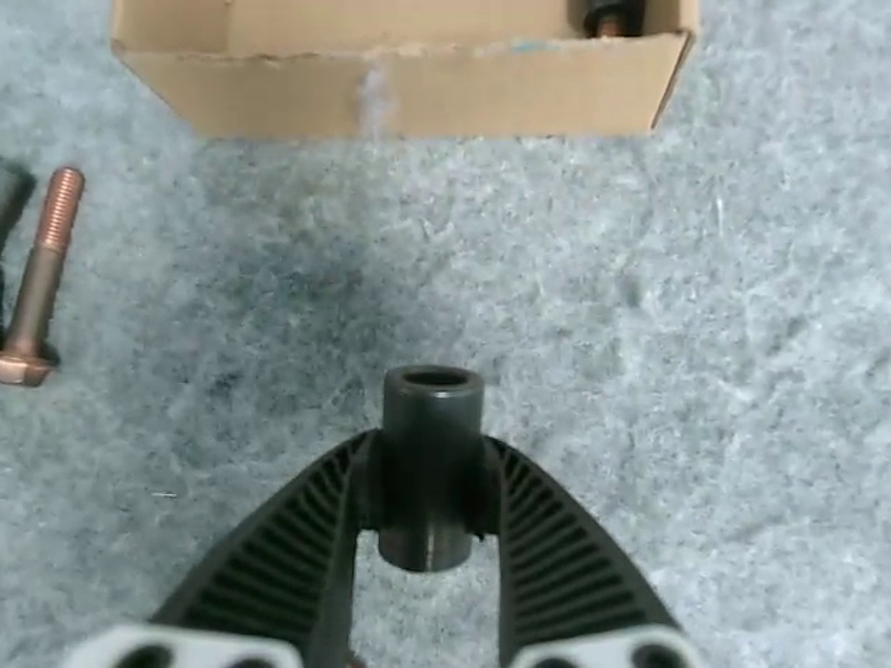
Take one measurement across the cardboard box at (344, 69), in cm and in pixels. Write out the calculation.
Real span: about 14.7 cm
Edges: (132, 69), (678, 69)
Apparent span = 678 - 132 = 546 px
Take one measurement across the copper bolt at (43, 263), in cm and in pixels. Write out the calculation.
Real span: about 7.4 cm
Edges: (22, 385), (60, 168)
Apparent span = sqrt((60 - 22)^2 + (385 - 168)^2) = 220 px
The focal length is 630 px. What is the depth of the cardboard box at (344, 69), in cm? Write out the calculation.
Distance = focal length * real span / apparent span = 630 * 14.7 / 546 = 17.0 cm
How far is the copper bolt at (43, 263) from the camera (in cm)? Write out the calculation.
Distance = focal length * real span / apparent span = 630 * 7.4 / 220 = 21.2 cm
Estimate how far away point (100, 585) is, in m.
0.195
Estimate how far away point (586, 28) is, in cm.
20.2
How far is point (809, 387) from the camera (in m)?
0.183
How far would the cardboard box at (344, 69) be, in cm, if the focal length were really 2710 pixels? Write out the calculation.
Distance = focal length * real span / apparent span = 2710 * 14.7 / 546 = 73.0 cm
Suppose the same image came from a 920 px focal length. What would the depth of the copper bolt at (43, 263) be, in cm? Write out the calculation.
Distance = focal length * real span / apparent span = 920 * 7.4 / 220 = 30.9 cm
